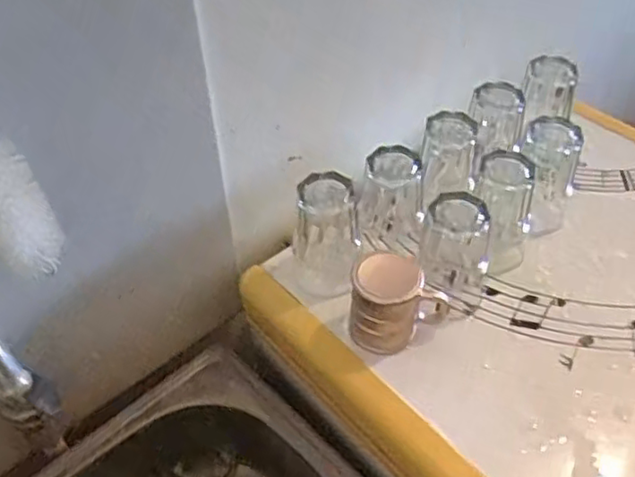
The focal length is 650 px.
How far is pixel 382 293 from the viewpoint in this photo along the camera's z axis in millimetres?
651

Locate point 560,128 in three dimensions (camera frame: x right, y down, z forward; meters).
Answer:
(0.285, -0.129, 0.756)

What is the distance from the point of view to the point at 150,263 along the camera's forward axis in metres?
0.739

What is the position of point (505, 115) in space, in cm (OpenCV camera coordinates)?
(23.7, -15.5, 81.0)

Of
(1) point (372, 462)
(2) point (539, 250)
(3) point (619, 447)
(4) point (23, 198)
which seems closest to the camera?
(4) point (23, 198)

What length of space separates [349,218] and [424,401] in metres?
0.214

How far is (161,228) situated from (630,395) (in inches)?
20.76

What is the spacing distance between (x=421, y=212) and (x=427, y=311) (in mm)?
128

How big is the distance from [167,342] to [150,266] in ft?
0.355

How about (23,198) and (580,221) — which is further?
(580,221)

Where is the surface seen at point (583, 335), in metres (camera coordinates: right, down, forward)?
(0.291, 0.106, 0.706)

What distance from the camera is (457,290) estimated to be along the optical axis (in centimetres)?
73.9

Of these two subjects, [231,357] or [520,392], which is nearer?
[520,392]

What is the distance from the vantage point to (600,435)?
63.7cm

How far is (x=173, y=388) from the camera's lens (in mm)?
775

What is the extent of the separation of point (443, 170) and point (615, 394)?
345 millimetres

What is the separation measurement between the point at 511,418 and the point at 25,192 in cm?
49.7

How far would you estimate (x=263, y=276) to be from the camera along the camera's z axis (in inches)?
29.89

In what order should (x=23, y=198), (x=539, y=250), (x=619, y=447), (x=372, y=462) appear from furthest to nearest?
(x=539, y=250) → (x=372, y=462) → (x=619, y=447) → (x=23, y=198)

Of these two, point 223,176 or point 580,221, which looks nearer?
point 223,176

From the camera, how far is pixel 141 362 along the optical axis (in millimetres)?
784

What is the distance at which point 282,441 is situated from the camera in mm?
741

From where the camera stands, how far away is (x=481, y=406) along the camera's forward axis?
65.8cm
